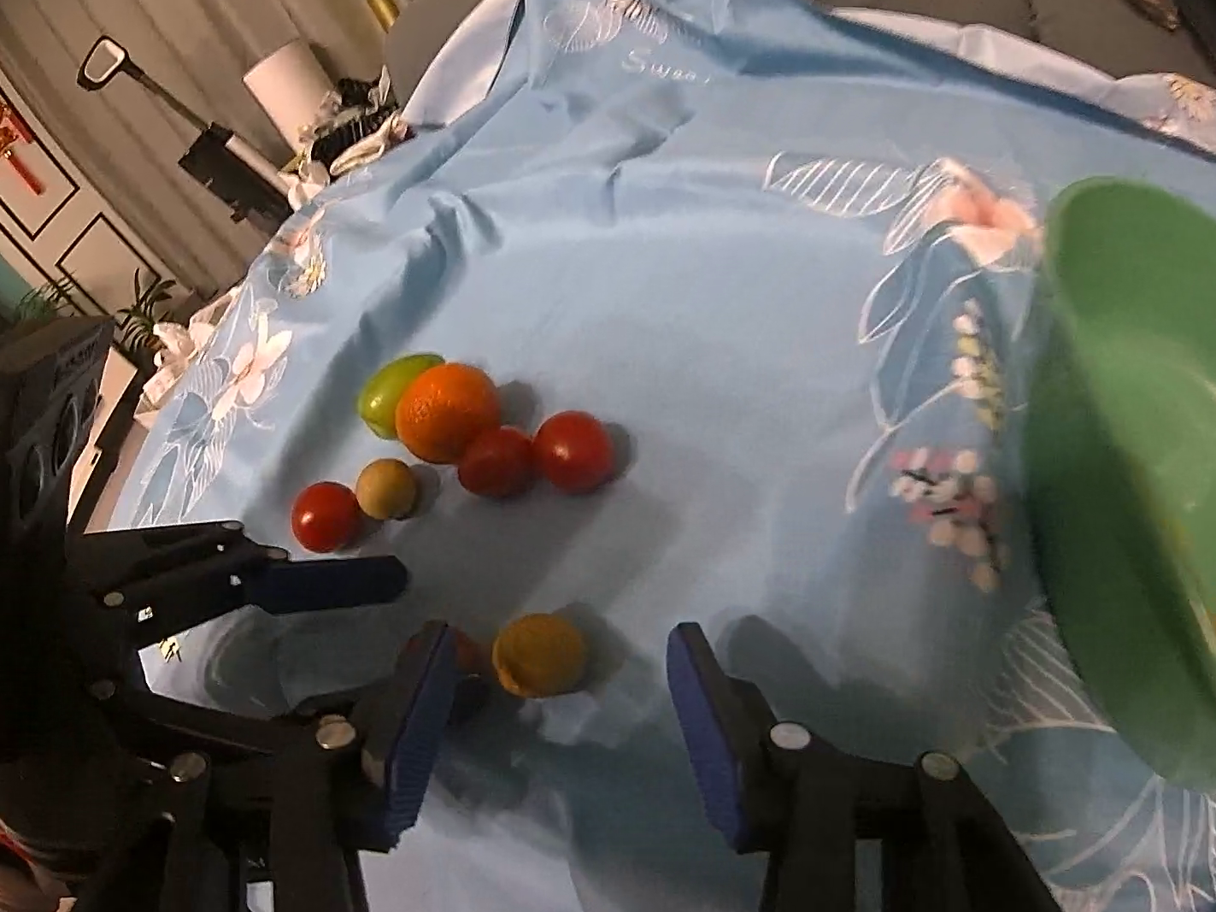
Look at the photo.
Teleop here, how wide is the orange at x=449, y=401 so I can set the jaws in millimetres? Digits only. -> 41
How far does the camera sit from the yellow fruit at x=539, y=656 in millimetres? Digits only. -> 137
I'm about to grab the yellow fruit at x=539, y=656. How wide is it in millimetres? Digits only. -> 27
Estimate the true distance between the orange at x=449, y=401 and the yellow fruit at x=539, y=656. In millimetres, please. Digits only. -> 100
The orange at x=449, y=401 and the yellow-green fruit at x=378, y=401: which one is nearer to the camera? -> orange
